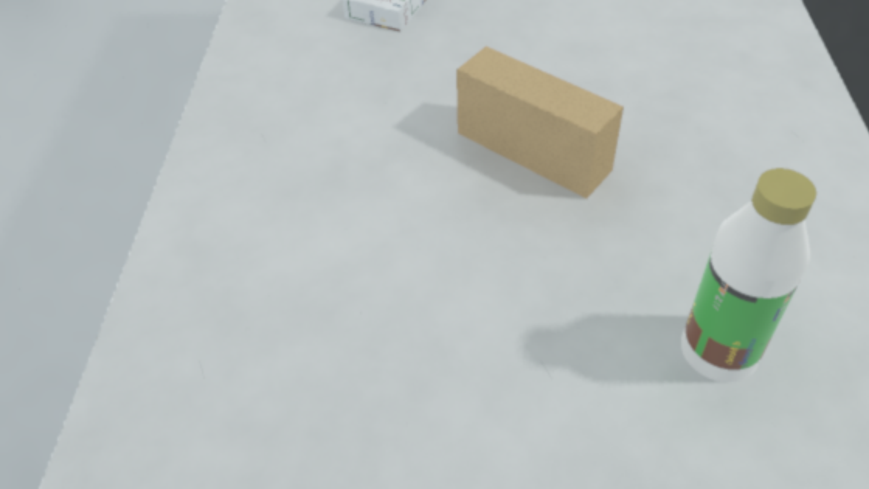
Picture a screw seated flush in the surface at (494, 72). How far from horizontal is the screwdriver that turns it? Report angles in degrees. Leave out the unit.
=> 90
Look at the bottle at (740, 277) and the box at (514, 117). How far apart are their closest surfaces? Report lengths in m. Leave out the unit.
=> 0.131
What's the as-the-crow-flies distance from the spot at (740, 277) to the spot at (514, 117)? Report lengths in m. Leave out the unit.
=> 0.239
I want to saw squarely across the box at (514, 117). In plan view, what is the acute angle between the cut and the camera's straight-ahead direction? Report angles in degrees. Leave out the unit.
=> 39
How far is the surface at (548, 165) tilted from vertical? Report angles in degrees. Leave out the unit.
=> 0
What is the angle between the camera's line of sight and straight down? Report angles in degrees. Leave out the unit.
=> 40
